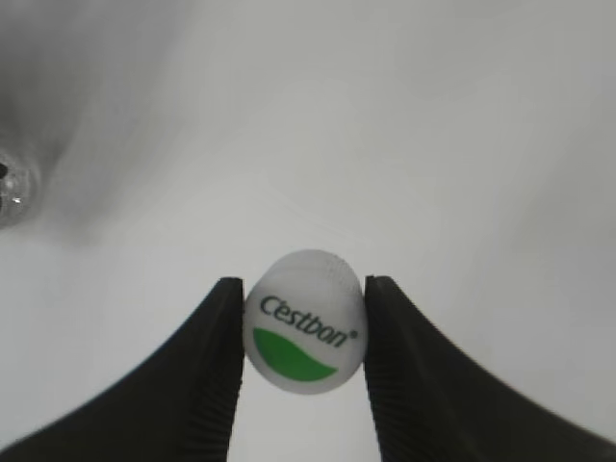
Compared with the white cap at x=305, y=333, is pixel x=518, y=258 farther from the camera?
yes
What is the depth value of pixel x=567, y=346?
about 26.7 cm
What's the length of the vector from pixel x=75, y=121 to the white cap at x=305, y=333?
about 23.2 cm
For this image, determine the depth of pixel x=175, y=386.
about 7.3 cm
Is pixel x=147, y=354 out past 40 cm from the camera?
no
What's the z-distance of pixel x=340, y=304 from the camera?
about 10.3 cm
